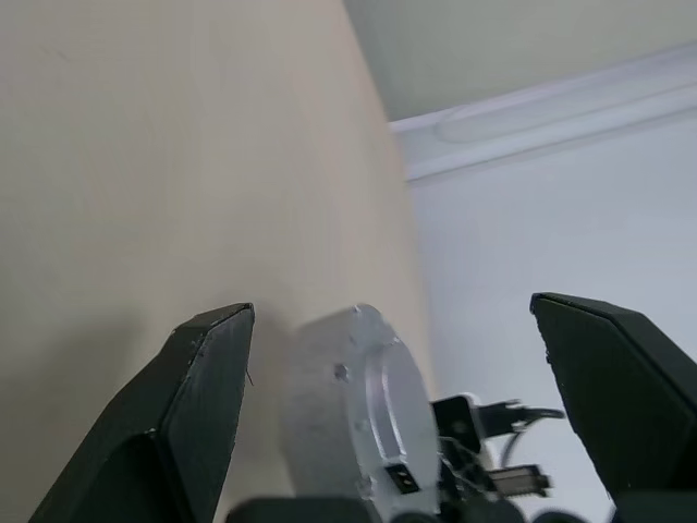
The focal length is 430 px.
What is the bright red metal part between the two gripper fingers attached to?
The metal part is silver-grey, not red, and what it's attached to isn't clear.
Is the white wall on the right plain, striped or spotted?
Plain
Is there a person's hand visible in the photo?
No, there is no hand in view.
i need the depth for the spot at pixel (x=53, y=101)
(in centimeters)
11.6 centimeters
The spot at pixel (x=499, y=111) or the housing at (x=361, y=414), farther from camera?
the spot at pixel (x=499, y=111)
Does the spot at pixel (x=625, y=100) appear deeper in the image than the spot at pixel (x=351, y=417)?
yep
